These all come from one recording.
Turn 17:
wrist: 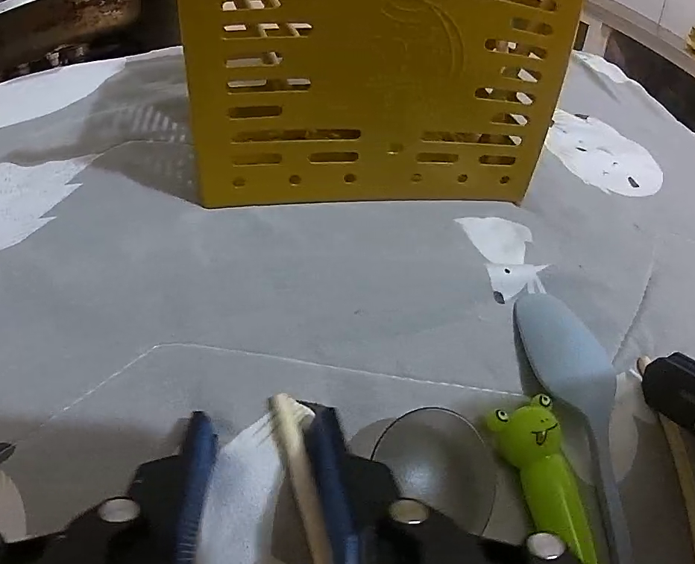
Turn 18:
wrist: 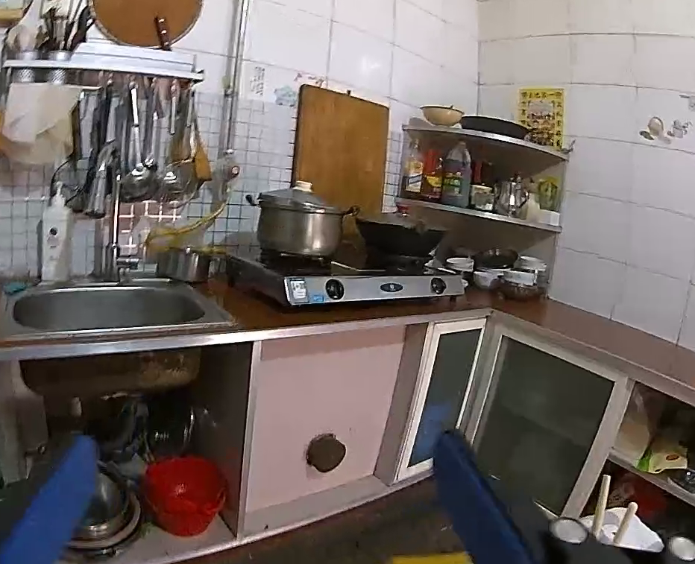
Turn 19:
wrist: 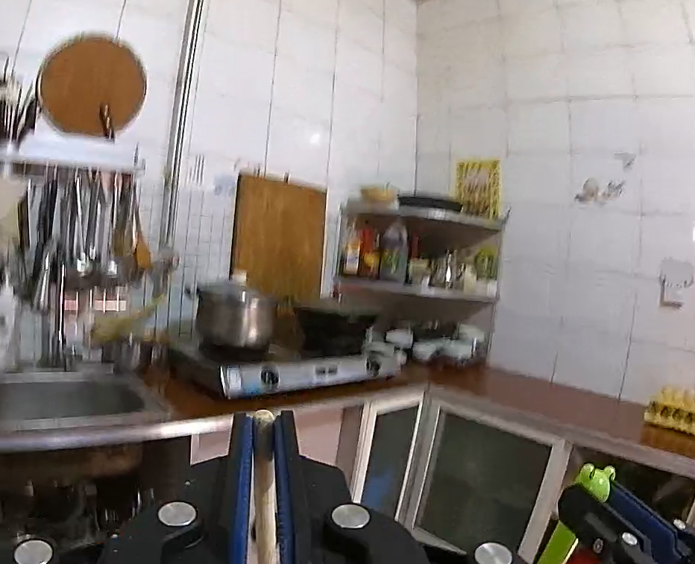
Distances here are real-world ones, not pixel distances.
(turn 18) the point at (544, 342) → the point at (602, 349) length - 20.7 cm.
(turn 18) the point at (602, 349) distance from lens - 123.7 cm.
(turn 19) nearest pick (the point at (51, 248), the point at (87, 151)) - The point at (51, 248).
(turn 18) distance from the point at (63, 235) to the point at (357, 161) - 110.6 cm.
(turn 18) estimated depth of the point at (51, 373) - 79.5 cm.
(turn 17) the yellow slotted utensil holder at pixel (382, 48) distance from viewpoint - 14.6 cm.
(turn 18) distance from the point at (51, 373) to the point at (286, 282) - 58.4 cm.
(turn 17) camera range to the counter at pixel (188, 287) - 15.1 cm.
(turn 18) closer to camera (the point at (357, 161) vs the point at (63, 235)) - The point at (63, 235).
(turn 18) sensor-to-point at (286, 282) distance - 110.1 cm.
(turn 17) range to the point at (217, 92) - 14.7 cm.
